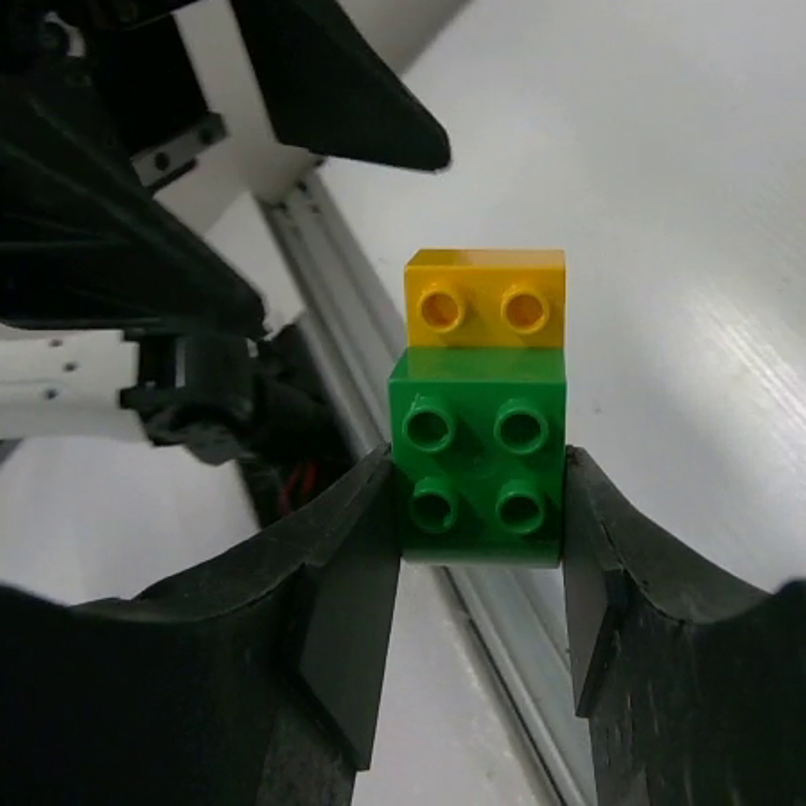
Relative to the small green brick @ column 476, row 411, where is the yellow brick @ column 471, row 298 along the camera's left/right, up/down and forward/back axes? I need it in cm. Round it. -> 0 to the left / 2 up / 1 forward
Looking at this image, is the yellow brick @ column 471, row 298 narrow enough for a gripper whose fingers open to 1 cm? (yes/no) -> no
